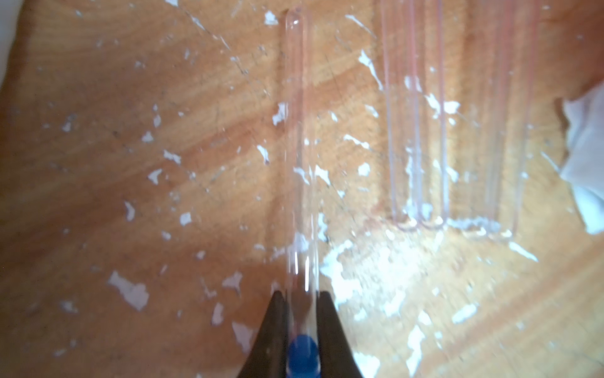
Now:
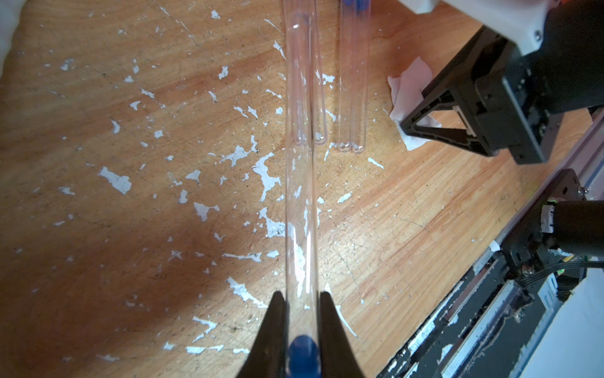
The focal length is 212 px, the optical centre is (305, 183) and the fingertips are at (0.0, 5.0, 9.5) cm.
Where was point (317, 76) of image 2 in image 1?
[431, 104]
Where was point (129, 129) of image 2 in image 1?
[147, 214]
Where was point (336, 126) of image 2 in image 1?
[458, 191]
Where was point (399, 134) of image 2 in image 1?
[572, 198]
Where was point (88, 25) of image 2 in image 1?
[96, 60]
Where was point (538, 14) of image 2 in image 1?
out of view
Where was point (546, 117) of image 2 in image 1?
out of view
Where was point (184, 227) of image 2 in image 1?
[218, 360]
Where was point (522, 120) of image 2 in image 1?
out of view
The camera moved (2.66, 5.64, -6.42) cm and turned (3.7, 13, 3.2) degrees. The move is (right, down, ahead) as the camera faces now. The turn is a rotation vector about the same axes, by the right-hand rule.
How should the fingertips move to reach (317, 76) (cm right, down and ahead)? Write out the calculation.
Same point in image 1: (431, 104)
Lens distortion: small
Corrected for the turn = (431, 104) rotated by (-3.7, -13, -3.2) degrees = (367, 121)
Shift in x = 367 − 317 = 50 px
Pixels from centre = 367 − 305 = 62 px
Depth = (focal length × move right − pixels from centre × move ahead) / shift = (212 × 2.66 − 62 × (-6.42)) / 50 = (563.92 − (-398.04)) / 50 = 961.96 / 50 = 19.2 cm
Right of the camera ≈ 1.1 cm
Down from the camera ≈ -9.0 cm
Offset = (right, down, depth) − fingertips = (1.1, -9.0, 19.2) − (0.0, 5.0, 9.5) = (1.1, -14.0, 9.7) cm
Would the fingertips close on that exact spot? no
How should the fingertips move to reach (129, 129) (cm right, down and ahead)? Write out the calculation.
Same point in image 1: (147, 214)
Lens distortion: small
Corrected for the turn = (147, 214) rotated by (-3.7, -13, -3.2) degrees = (55, 250)
Shift in y = 250 − 129 = 121 px
Pixels from centre = 250 − 183 = 67 px
Depth = (focal length × move down − pixels from centre × move ahead) / shift = (212 × 5.64 − 67 × (-6.42)) / 121 = (1195.68 − (-430.14)) / 121 = 1625.82 / 121 = 13.4 cm
Right of the camera ≈ -11.1 cm
Down from the camera ≈ -3.2 cm
Offset = (right, down, depth) − fingertips = (-11.1, -3.2, 13.4) − (0.0, 5.0, 9.5) = (-11.1, -8.2, 3.9) cm
Would the fingertips close on that exact spot? no
